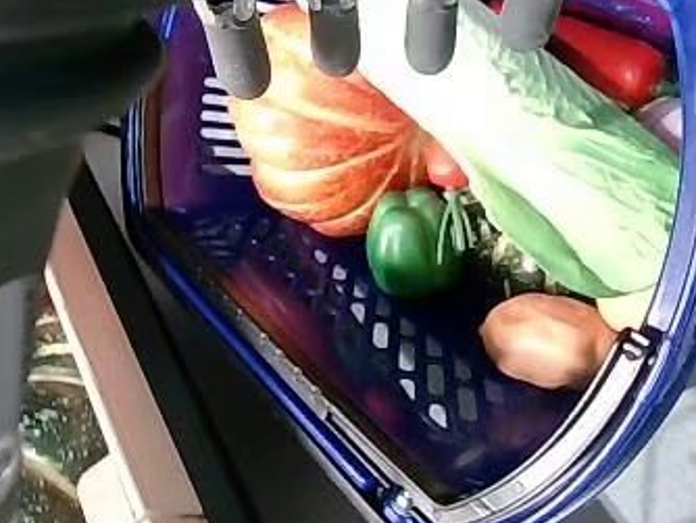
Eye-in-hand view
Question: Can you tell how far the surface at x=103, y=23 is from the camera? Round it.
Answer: 6 cm

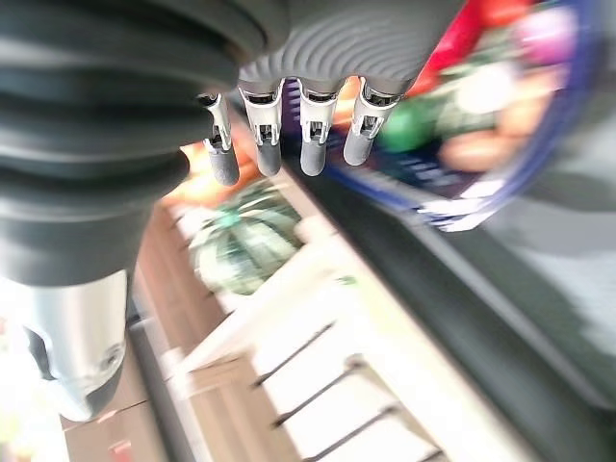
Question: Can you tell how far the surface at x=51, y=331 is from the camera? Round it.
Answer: 6 cm

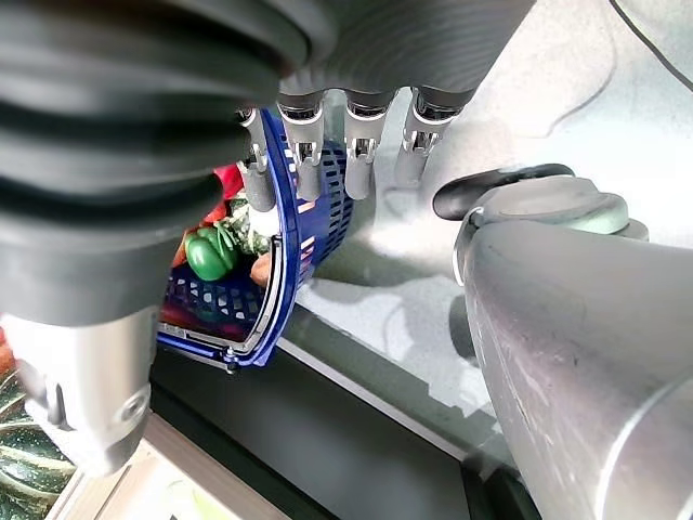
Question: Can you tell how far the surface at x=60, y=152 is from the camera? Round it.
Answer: 4 cm

